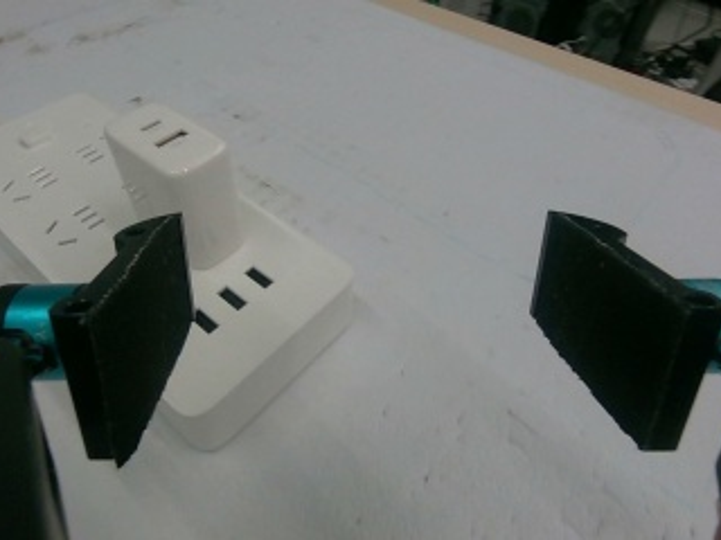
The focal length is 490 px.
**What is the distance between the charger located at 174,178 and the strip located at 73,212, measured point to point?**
8.6 centimeters.

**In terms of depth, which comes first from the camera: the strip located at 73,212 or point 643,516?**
Point 643,516.

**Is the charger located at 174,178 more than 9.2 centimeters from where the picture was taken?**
Yes.

